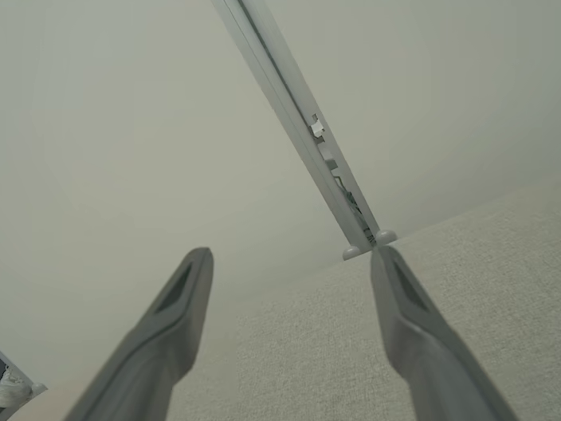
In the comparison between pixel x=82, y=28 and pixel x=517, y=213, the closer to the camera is pixel x=517, y=213.
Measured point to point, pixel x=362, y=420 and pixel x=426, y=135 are 0.548 metres apart.
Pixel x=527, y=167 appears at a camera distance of 0.685 metres.
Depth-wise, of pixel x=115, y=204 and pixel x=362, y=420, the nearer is pixel x=362, y=420.
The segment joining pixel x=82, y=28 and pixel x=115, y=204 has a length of 0.330 metres.
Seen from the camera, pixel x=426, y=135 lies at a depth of 0.691 metres.
